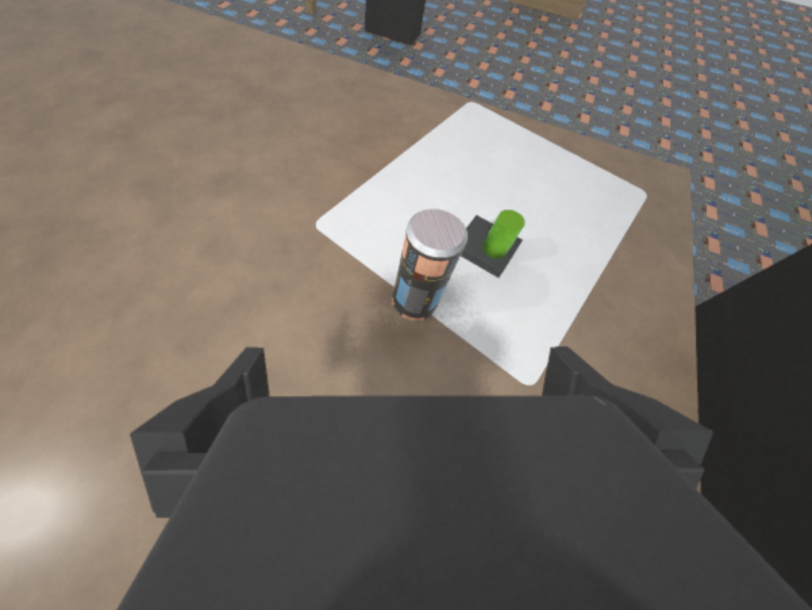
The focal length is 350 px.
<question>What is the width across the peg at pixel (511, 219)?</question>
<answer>About 3 centimetres</answer>
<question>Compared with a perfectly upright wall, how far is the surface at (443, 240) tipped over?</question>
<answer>About 90 deg</answer>
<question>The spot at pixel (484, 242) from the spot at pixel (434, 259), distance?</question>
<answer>About 17 centimetres</answer>
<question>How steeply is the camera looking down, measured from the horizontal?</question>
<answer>About 62 deg</answer>
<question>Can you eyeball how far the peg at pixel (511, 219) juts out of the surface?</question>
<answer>About 6 centimetres</answer>
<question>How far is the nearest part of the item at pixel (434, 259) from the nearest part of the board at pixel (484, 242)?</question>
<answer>About 7 centimetres</answer>
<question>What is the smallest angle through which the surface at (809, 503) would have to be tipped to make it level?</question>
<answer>About 90 deg</answer>
